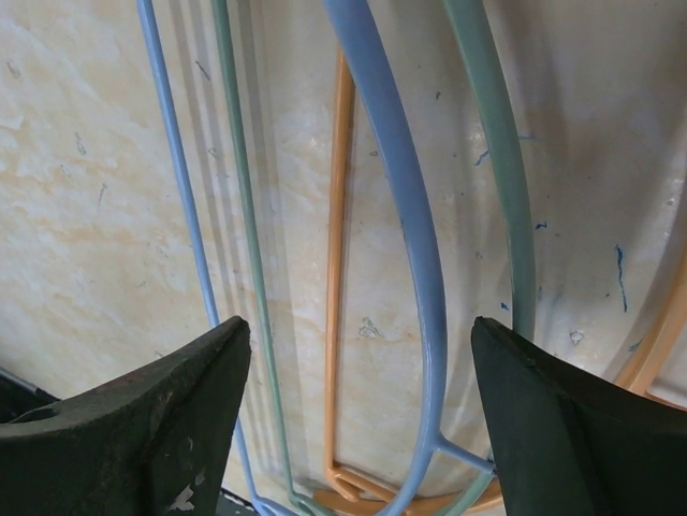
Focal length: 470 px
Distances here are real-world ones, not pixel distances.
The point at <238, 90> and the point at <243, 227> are 59 millimeters apart.
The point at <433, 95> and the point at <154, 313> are 215 millimeters apart.
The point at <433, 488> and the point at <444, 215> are 174 millimeters apart.
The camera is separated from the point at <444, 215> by 151 millimeters.
